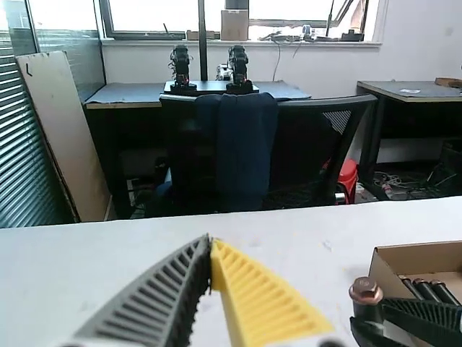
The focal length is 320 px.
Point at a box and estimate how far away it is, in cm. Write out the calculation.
Location: (234, 19)
Opposite edges: (222, 24), (248, 25)
Span in the image = √((248 − 222)² + (25 − 24)²) = 26 px
Real span ≈ 16.4 cm
Distance from the camera = focal length × real span ÷ span in the image = 320 × 16.4 ÷ 26 = 201.8 cm
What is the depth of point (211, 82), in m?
1.616
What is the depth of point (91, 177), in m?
1.538
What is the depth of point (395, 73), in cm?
211.3
